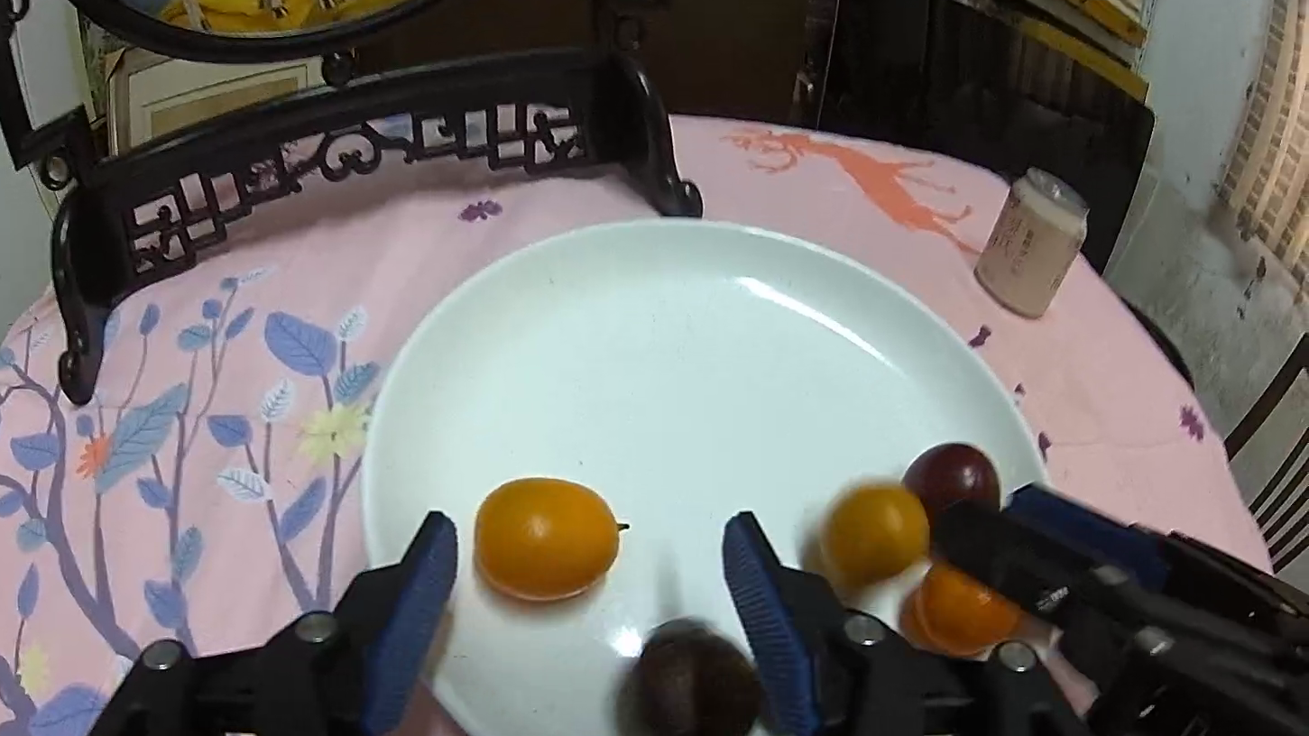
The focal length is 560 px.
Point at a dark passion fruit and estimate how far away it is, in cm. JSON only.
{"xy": [692, 700], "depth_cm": 12.0}
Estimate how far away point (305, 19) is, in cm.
21.4
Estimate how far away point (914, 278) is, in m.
0.310
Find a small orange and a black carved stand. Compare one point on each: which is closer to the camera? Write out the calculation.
Small orange: at (548, 551), depth ≈ 13.9 cm
Black carved stand: at (336, 168), depth ≈ 28.7 cm
Depths: 13.9 < 28.7
Closer: small orange
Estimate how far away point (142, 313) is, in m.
0.250
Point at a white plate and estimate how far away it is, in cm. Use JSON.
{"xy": [678, 330], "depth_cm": 24.7}
